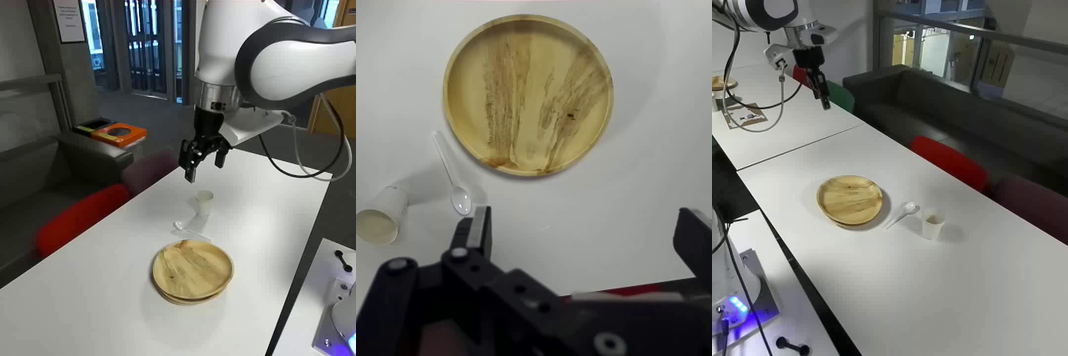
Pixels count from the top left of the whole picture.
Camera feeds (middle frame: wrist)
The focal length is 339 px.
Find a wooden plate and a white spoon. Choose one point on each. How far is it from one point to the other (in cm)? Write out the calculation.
Wooden plate: at (528, 95), depth ≈ 53.2 cm
White spoon: at (453, 175), depth ≈ 63.9 cm
Difference across the image ≈ 18.7 cm
Depth difference = 63.9 - 53.2 = 10.7 cm
Distance = √(difference across the image² + depth difference²) = √(18.7² + 10.7²) = 21.5 cm
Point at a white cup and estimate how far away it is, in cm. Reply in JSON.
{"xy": [381, 210], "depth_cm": 56.3}
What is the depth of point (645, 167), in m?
0.618
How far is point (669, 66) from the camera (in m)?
0.533
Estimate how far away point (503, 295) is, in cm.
8.8
